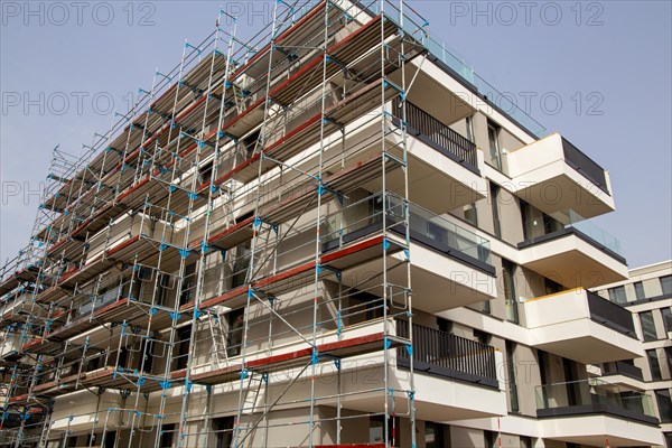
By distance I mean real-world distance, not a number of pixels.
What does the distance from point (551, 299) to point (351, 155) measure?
27.2ft

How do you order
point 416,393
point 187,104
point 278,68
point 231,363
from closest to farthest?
point 416,393 < point 231,363 < point 278,68 < point 187,104

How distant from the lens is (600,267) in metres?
19.3

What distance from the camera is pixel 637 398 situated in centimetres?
1758

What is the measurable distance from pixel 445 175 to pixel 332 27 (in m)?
5.14

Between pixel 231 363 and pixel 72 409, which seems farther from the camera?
pixel 72 409

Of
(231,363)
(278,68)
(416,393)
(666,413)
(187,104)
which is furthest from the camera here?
(666,413)

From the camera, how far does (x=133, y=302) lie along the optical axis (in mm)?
15445

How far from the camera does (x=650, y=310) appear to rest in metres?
35.6

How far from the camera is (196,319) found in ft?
49.9

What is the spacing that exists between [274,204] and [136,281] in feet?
21.5

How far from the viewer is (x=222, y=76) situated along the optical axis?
755 inches

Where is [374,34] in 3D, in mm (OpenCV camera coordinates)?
(881, -4327, 13320)

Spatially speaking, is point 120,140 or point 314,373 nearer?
point 314,373

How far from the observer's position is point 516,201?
787 inches

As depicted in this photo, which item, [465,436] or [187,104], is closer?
[465,436]

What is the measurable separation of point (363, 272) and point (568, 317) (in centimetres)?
764

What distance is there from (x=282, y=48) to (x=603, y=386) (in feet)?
42.6

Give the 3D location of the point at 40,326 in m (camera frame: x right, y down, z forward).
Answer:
(-11.78, 4.09, 23.33)

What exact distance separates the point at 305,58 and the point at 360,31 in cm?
322

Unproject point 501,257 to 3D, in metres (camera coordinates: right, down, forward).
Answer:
(5.11, 1.02, 18.09)

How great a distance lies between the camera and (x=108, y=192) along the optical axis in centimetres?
2273

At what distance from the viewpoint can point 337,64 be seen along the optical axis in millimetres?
14148
